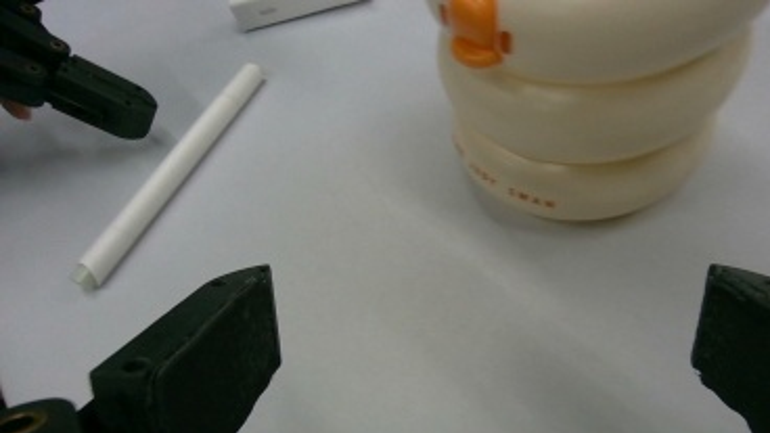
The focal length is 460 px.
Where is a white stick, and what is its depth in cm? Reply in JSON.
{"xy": [116, 241], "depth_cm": 21.0}
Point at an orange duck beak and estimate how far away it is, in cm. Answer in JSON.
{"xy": [478, 47], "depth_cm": 11.9}
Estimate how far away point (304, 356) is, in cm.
16.9
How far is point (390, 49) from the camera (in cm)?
25.9
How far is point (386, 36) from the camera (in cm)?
26.6
